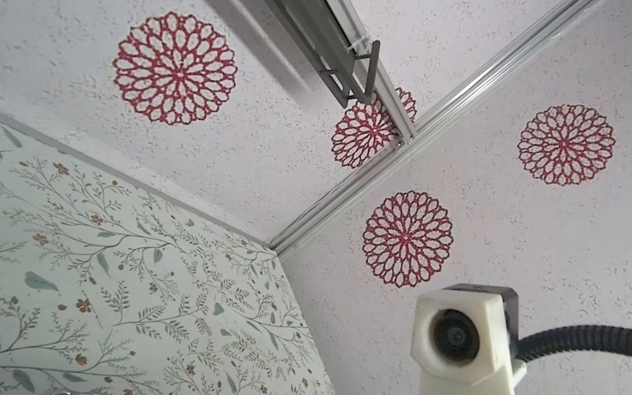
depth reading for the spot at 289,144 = 81.3 cm.
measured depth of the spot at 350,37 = 65.5 cm.
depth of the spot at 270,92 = 71.7 cm.
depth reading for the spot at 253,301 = 72.9 cm.
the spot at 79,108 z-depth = 60.9 cm.
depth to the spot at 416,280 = 82.9 cm.
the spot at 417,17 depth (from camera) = 71.8 cm.
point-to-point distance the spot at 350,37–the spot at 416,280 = 46.6 cm.
